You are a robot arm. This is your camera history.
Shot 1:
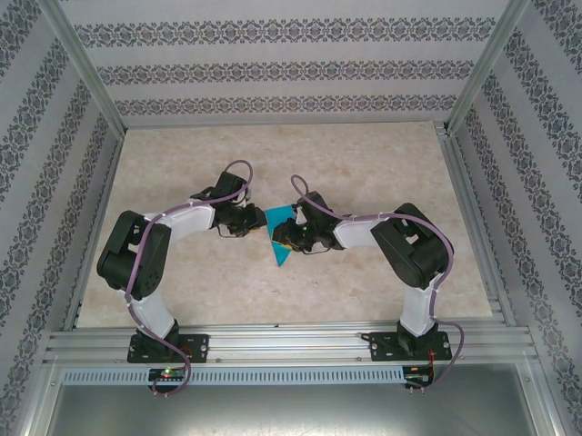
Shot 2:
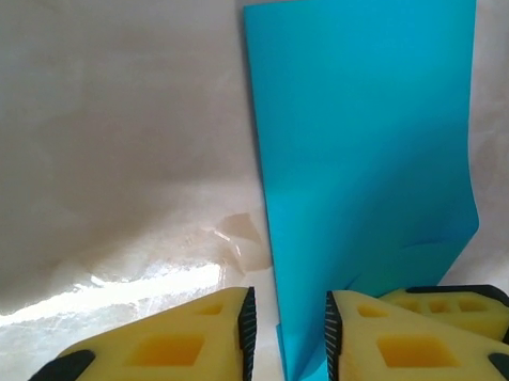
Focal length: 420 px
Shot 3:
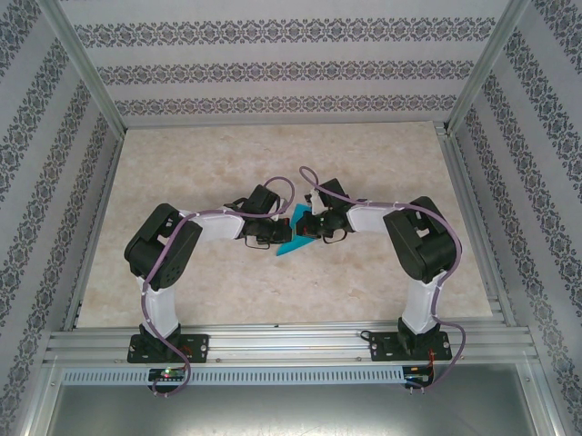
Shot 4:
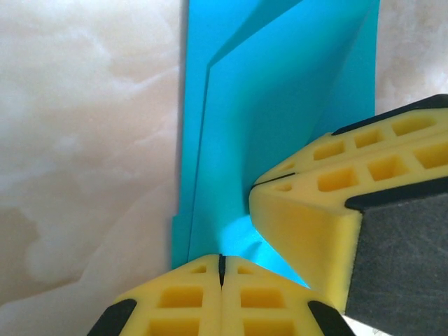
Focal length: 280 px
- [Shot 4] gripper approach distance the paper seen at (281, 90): 0.028 metres
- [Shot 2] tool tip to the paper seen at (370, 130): 0.069 metres
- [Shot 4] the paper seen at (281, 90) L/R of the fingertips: right
